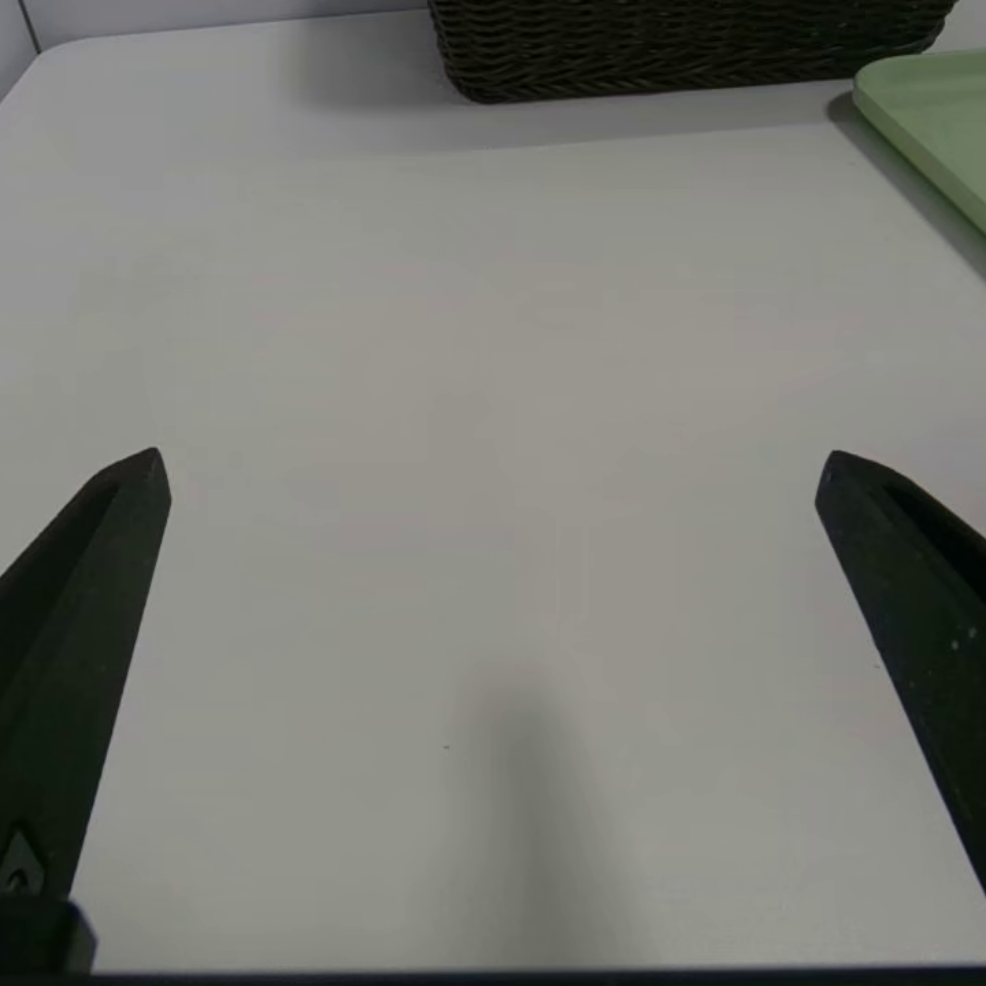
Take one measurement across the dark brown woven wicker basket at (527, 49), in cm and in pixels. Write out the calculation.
True size ≈ 22.8 cm
Opposite edges: (441, 51), (918, 51)
Size in the image = 918 − 441 = 477 px
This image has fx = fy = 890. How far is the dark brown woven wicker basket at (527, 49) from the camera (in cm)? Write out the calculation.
Distance from the camera = focal length × true size / size in the image = 890 × 22.8 / 477 = 42.5 cm
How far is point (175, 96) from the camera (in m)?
0.48
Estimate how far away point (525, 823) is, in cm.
18.2
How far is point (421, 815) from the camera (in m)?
0.18
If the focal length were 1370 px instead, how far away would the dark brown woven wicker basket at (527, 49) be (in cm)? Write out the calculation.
Distance from the camera = focal length × true size / size in the image = 1370 × 22.8 / 477 = 65.5 cm
